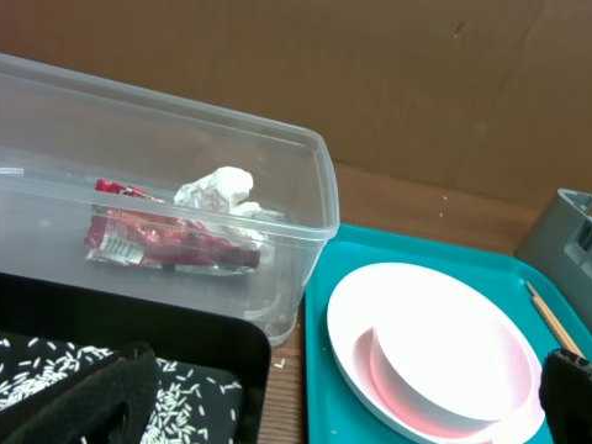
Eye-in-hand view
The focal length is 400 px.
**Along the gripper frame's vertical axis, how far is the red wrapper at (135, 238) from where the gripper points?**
Down 0.039 meters.

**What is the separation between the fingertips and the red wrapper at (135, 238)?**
~0.189 meters.

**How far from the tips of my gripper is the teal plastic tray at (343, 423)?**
~0.197 meters.

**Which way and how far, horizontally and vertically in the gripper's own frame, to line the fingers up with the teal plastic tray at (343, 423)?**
Left 0.005 meters, then down 0.164 meters.

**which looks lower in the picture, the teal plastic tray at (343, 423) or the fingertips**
The teal plastic tray at (343, 423).

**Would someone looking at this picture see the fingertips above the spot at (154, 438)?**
Yes.

